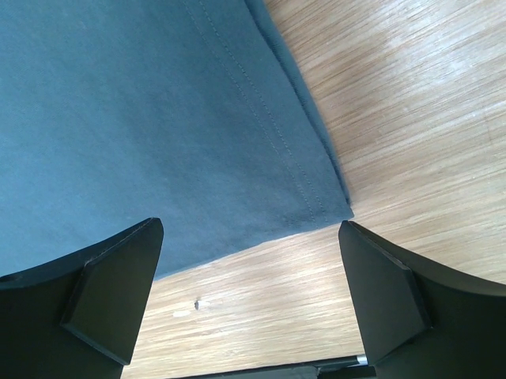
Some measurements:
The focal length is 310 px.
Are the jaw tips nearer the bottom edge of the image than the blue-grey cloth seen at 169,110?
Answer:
Yes.
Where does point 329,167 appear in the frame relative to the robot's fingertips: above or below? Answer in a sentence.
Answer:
Point 329,167 appears above the robot's fingertips in the frame.
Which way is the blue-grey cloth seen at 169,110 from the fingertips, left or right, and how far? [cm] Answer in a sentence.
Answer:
Laterally, the blue-grey cloth seen at 169,110 lies away from the gripper tips by 3.9 cm to the left.
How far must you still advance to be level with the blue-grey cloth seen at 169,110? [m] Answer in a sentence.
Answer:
In the pointing direction, the distance still to close between the jaws and the blue-grey cloth seen at 169,110 is 0.043 m.
